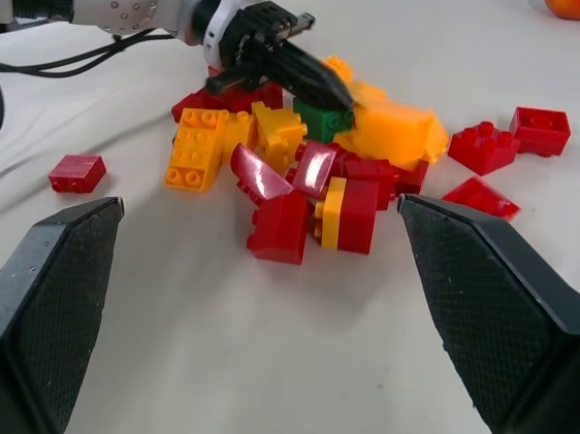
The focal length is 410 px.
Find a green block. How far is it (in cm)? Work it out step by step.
Pixel: (324, 118)
Edge pixels: (300, 118), (347, 129)
Size in the image = sqrt((347 - 300)^2 + (129 - 118)^2) = 48 px
Actual size ≈ 3.5 cm
Distance = focal length * actual size / size in the image = 410 * 3.5 / 48 = 29.9 cm
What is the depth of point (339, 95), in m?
0.270
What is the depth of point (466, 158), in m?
0.280
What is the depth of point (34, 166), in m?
0.335
